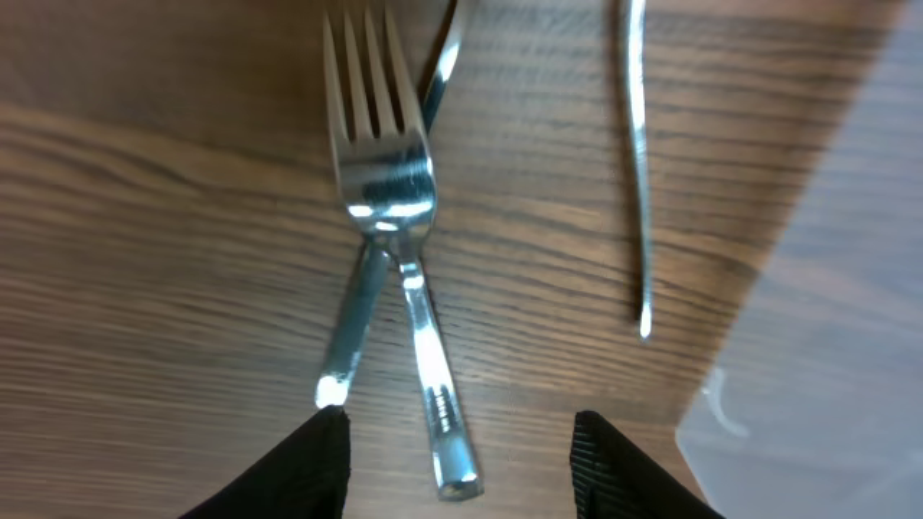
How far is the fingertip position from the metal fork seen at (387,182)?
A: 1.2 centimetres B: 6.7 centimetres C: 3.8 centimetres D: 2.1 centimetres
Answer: B
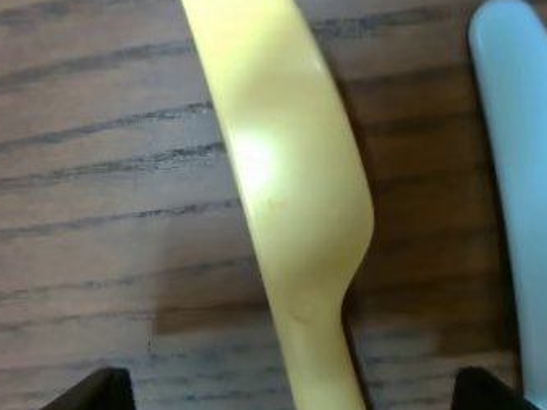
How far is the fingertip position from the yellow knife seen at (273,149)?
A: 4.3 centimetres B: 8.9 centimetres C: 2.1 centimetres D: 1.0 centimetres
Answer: A
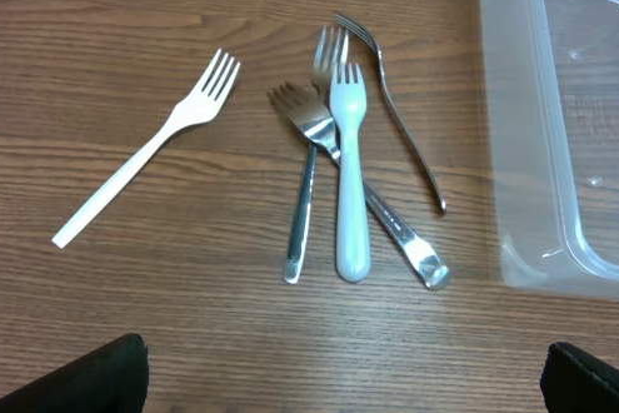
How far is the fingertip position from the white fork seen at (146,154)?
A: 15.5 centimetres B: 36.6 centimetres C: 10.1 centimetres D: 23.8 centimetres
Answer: D
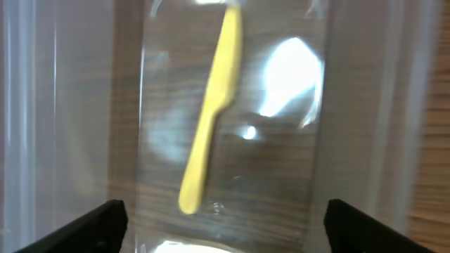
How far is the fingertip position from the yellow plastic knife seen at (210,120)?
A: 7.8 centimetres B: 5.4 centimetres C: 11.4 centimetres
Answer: C
